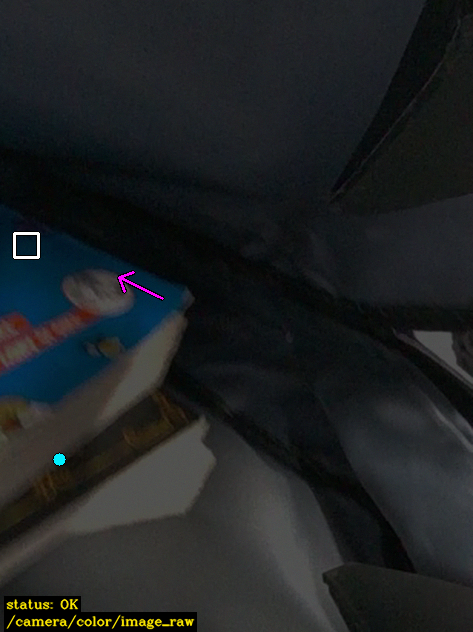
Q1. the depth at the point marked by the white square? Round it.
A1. It's roughly 21 centimetres from the lens.

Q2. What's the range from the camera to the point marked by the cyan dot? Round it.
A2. 17 centimetres or so.

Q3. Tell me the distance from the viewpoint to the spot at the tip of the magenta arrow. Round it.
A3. Roughly 22 centimetres from the viewpoint.

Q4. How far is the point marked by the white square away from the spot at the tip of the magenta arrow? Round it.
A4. Somewhere around 3 centimetres.

